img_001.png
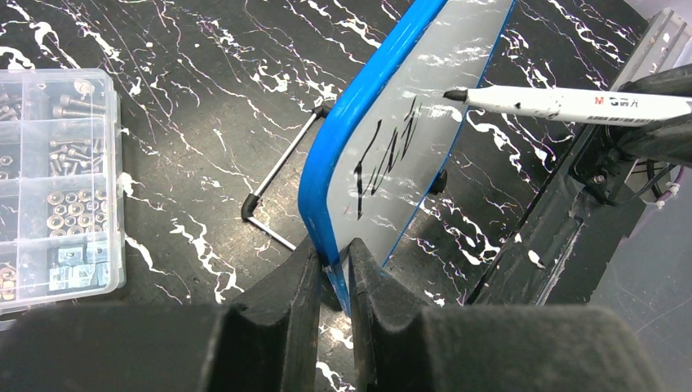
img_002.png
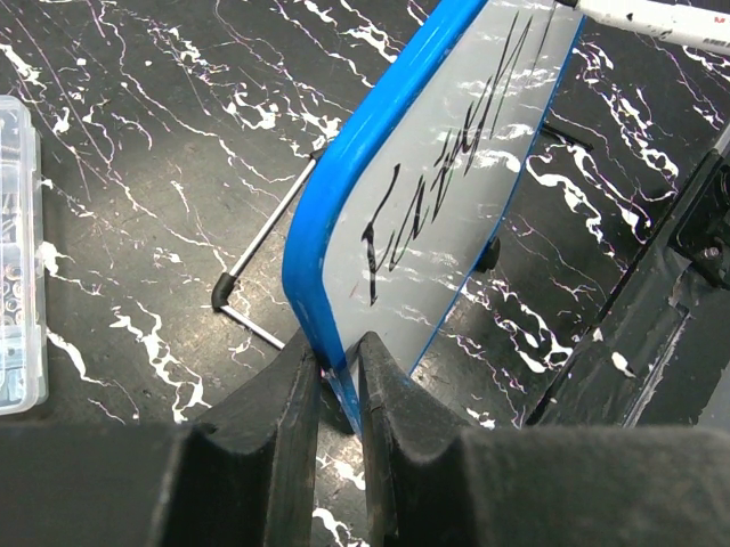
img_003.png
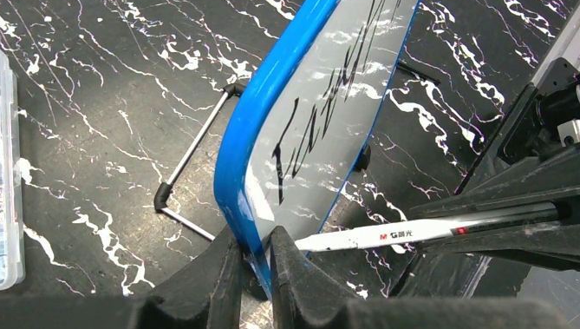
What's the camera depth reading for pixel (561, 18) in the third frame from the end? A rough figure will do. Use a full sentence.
The distance between the lens and pixel (561, 18) in the third frame from the end is 525 mm.
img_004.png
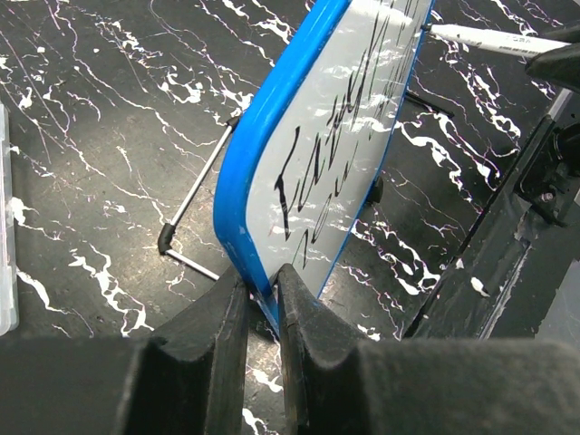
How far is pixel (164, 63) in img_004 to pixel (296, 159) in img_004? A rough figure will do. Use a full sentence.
distance from pixel (164, 63) in img_004 to pixel (296, 159) in img_004 is roughly 345 mm
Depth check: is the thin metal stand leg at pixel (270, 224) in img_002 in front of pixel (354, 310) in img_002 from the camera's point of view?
No.
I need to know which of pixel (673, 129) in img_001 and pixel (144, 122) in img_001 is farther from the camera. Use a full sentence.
Looking at pixel (673, 129) in img_001 and pixel (144, 122) in img_001, the one further back is pixel (144, 122) in img_001.
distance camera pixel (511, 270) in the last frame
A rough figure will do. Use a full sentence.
Pixel (511, 270) in the last frame lies at roughly 451 mm from the camera.
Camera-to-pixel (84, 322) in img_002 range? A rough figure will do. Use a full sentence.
The camera sees pixel (84, 322) in img_002 at a depth of 326 mm.
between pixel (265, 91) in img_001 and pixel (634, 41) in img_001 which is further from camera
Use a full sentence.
When pixel (265, 91) in img_001 and pixel (634, 41) in img_001 are compared by camera distance, the farther is pixel (634, 41) in img_001.
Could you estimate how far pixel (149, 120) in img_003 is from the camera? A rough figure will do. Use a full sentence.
Measured from the camera, pixel (149, 120) in img_003 is 365 mm away.
